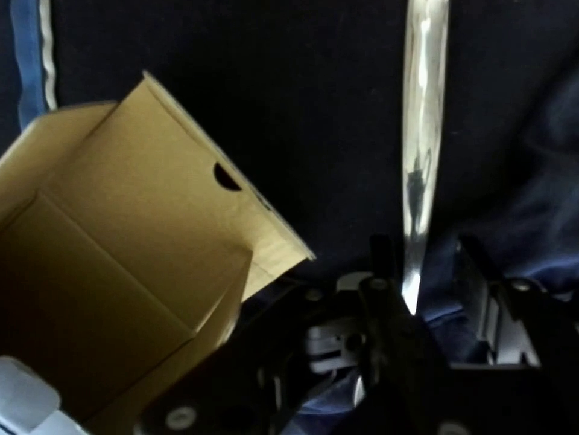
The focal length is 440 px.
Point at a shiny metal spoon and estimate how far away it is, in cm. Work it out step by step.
Position in the image: (430, 92)
Opposite edges: (402, 155), (438, 157)
Span in pixels = √((438 - 402)² + (157 - 155)²) = 36 px
Real span ≈ 1.4 cm
Depth = focal length × real span / span in pixels = 440 × 1.4 / 36 = 17.1 cm
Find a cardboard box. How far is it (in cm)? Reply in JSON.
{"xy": [113, 252], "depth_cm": 17.6}
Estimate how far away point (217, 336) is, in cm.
14.3
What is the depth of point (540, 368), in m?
0.088
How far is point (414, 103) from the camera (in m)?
0.161
